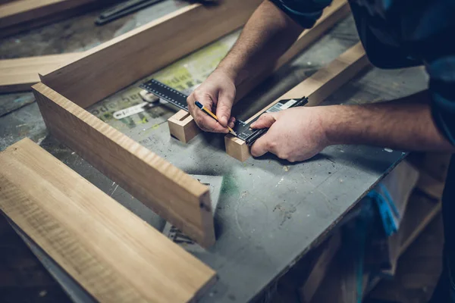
- Checking: how far is the yellow pencil seen at (212, 115) from the wooden frame piece seen at (311, 91) in cm? Return JSON.
- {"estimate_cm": 19.6}
- From this vantage point, how far off is the black measuring tool in cm? Return JSON.
- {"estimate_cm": 101.5}
- Which is at less depth: the wooden frame piece seen at (311, 91) or the spot at pixel (66, 212)? Return JSON.
- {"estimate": "spot at pixel (66, 212)"}
- Tell me the distance from the viewpoint to the yellow pencil. Use cm. Return JSON.
- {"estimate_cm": 99.2}
- Is the spot at pixel (427, 120) or the spot at pixel (202, 92) the nearer one? Return JSON.
- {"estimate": "spot at pixel (427, 120)"}
